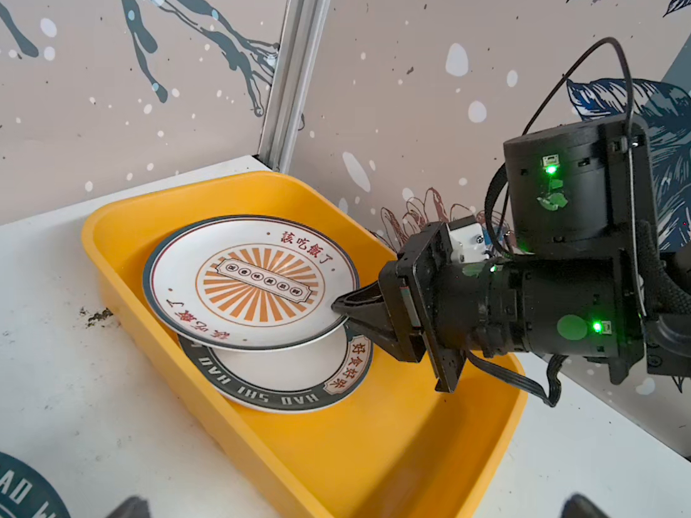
What's the orange sunburst plate at <249, 292>'s width? Report lengths in mm. Roughly is fine. Answer in JSON.
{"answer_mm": 184}
Give me the range from the camera to the green-rimmed plate at <280, 381>. Report lengths in mm. Roughly is fine. Answer in JSON.
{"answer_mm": 358}
